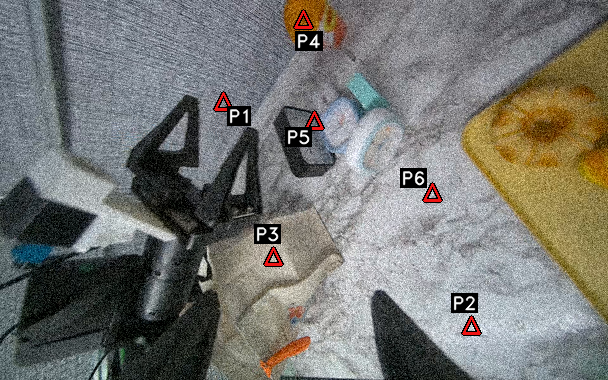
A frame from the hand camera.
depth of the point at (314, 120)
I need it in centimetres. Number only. 51
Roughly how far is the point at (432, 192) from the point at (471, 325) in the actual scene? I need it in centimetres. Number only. 19
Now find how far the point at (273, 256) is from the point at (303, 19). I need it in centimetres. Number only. 42
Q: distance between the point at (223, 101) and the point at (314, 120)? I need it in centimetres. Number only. 30
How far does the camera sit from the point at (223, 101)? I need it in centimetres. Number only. 64
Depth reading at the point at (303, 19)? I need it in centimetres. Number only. 39
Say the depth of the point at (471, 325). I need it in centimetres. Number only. 31
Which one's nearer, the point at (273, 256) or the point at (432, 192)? point at (432, 192)
